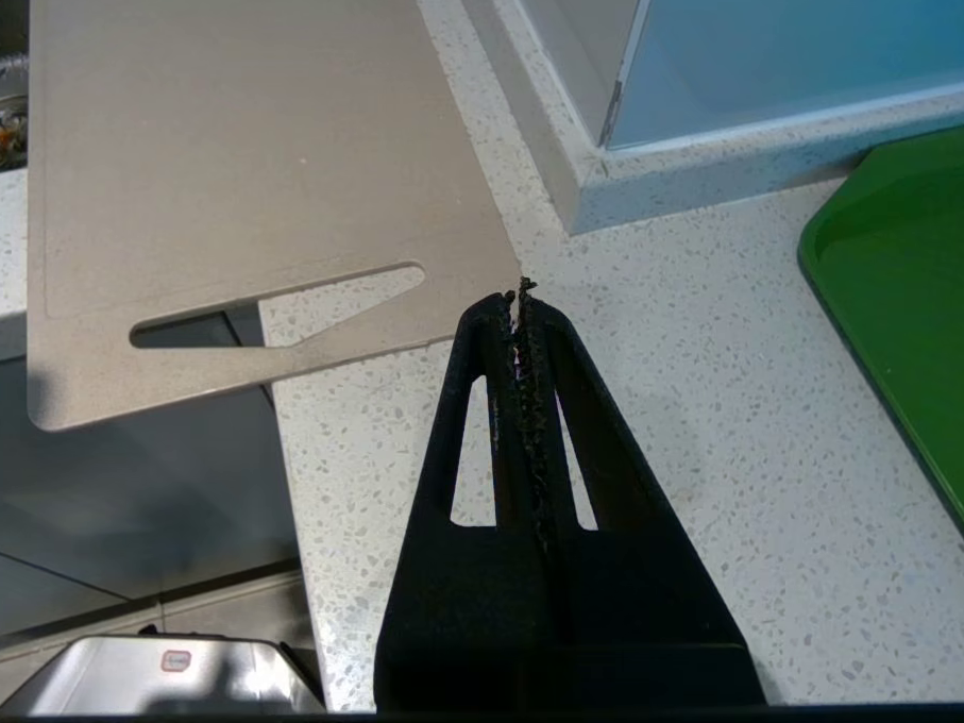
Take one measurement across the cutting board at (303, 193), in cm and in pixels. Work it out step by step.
Real size ≈ 26.1 cm
Endpoints: (30, 193), (490, 193)
Size in the image = 490 - 30 = 460 px
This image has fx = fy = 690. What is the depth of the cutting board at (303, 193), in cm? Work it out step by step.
Distance from the camera = focal length * real size / size in the image = 690 * 26.1 / 460 = 39.1 cm
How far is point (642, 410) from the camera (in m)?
0.331
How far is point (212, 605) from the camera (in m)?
1.154
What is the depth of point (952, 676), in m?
0.275
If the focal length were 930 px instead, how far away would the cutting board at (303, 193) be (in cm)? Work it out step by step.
Distance from the camera = focal length * real size / size in the image = 930 * 26.1 / 460 = 52.8 cm
